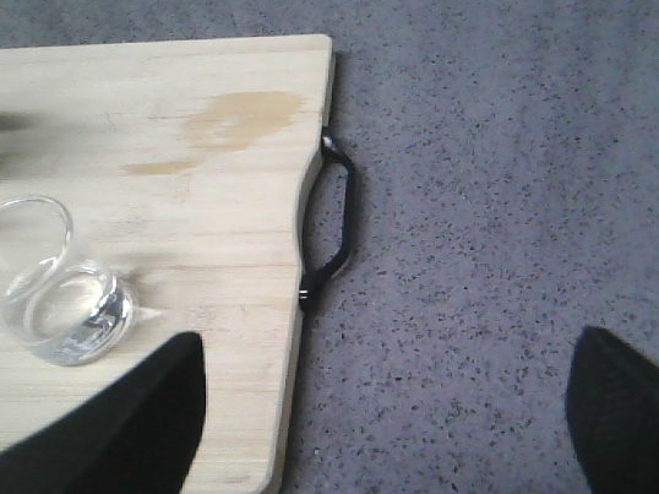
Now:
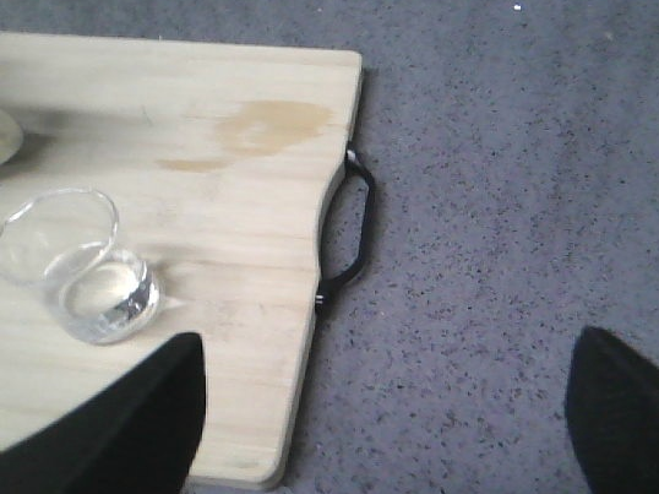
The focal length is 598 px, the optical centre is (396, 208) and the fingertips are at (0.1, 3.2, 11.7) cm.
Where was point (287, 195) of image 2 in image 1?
[262, 189]
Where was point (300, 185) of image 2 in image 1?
[276, 177]
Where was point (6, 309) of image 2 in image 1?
out of view
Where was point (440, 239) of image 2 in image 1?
[428, 219]
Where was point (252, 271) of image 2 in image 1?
[231, 272]
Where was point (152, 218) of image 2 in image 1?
[121, 227]
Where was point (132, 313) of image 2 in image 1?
[104, 328]
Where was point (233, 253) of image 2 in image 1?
[209, 254]
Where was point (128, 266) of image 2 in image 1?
[96, 279]
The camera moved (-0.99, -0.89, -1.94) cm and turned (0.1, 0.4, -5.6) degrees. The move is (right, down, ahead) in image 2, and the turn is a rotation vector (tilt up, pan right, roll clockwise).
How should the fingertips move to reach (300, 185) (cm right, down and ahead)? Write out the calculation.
Match in image 1: (276, 177)
Lens distortion: small
Corrected for the turn = (276, 177) rotated by (-0.1, -0.4, 5.6) degrees = (275, 166)
Disparity in x = 275 - 300 = -25 px
Pixels from centre = 275 - 396 = -121 px
Depth = (focal length * move right - pixels from centre * move ahead) / disparity = (598 * (-0.99) - (-121) * (-1.94)) / (-25) = (-592.02 - 234.74) / (-25) = -826.76 / (-25) = 33.1 cm
Right of the camera = (x - centre x) * depth / focal length = (300 - 396) * 33.1 / 598 = -5.3 cm
Down from the camera = (y - centre y) * depth / focal length = (185 - 208) * 33.1 / 598 = -1.3 cm
Offset = (right, down, depth) - fingertips = (-5.3, -1.3, 33.1) - (0.1, 3.2, 11.7) = (-5.4, -4.5, 21.4) cm
Would closing now pinch that exact spot? no
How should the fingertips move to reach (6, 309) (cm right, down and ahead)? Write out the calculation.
Match in image 1: out of view, so can't triangulate
Depth ~ 29.1 cm
Right of the camera ~ -18.7 cm
Down from the camera ~ 4.8 cm
Offset = (right, down, depth) - fingertips = (-18.7, 4.8, 29.1) - (0.1, 3.2, 11.7) = (-18.8, 1.6, 17.4) cm
Would closing now pinch that exact spot? no
